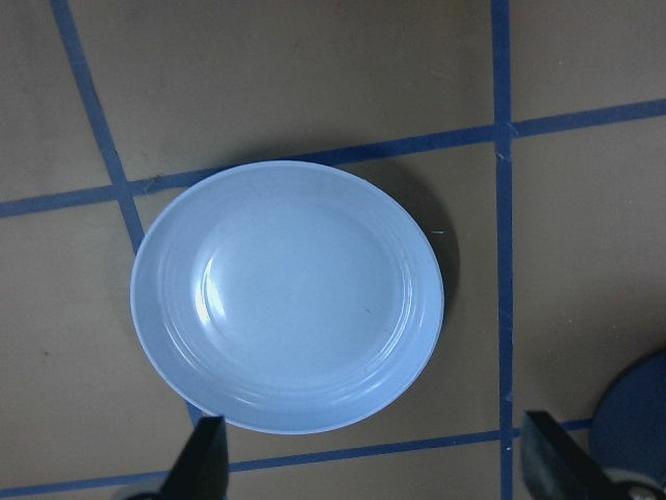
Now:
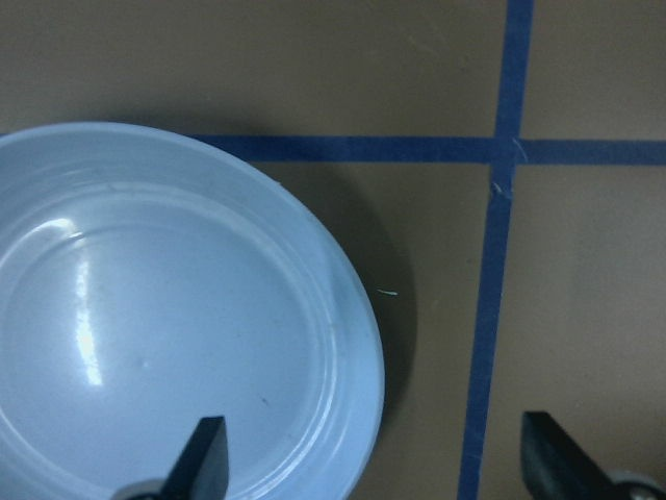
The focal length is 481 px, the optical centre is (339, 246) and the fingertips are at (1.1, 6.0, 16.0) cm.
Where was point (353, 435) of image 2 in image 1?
[427, 324]
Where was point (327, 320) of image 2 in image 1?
[401, 255]
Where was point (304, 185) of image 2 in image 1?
[376, 174]
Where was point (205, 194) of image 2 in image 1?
[317, 190]
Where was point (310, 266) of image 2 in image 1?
[387, 223]
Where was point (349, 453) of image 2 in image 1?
[425, 335]
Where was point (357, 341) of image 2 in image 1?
[423, 266]
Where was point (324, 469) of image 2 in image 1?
[411, 347]
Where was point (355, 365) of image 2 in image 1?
[423, 280]
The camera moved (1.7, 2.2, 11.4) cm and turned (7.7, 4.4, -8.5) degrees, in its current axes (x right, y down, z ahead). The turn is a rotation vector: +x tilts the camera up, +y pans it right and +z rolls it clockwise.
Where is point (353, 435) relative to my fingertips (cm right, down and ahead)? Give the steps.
Match in image 1: (427, 324)
Lens distortion: small
Without the rotation = (427, 324) rotated by (-7.7, -4.4, 8.5) degrees = (374, 401)
Shift in y = 401 - 435 = -34 px
Pixels from centre = 401 - 246 = 155 px
Depth = (focal length · move down - pixels from centre · move ahead) / shift = (481 · 2.2 - 155 · 11.4) / (-34) = (1058.2 - 1767) / (-34) = -708.8 / (-34) = 20.8 cm
Right of the camera = (x - centre x) · depth / focal length = (353 - 339) · 20.8 / 481 = 0.6 cm
Down from the camera = (y - centre y) · depth / focal length = (435 - 246) · 20.8 / 481 = 8.2 cm
From the fingertips = (right, down, depth) - fingertips = (0.6, 8.2, 20.8) - (1.1, 6.0, 16.0) = (-0.5, 2.2, 4.8) cm
Would closing now pinch that exact spot? no
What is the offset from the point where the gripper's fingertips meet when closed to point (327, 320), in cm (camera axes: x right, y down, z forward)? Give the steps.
Match in image 1: (401, 255)
Lens distortion: small
Without the rotation = (401, 255) rotated by (-7.7, -4.4, 8.5) degrees = (358, 326)
Shift in x = 358 - 327 = 31 px
Pixels from centre = 358 - 339 = 19 px
Depth = (focal length · move right - pixels from centre · move ahead) / shift = (481 · 1.7 - 19 · 11.4) / 31 = (817.7 - 216.6) / 31 = 601.1 / 31 = 19.4 cm
Right of the camera = (x - centre x) · depth / focal length = (327 - 339) · 19.4 / 481 = -0.5 cm
Down from the camera = (y - centre y) · depth / focal length = (320 - 246) · 19.4 / 481 = 3.0 cm
From the fingertips = (right, down, depth) - fingertips = (-0.5, 3.0, 19.4) - (1.1, 6.0, 16.0) = (-1.6, -3.0, 3.4) cm
Would closing now pinch that exact spot? no
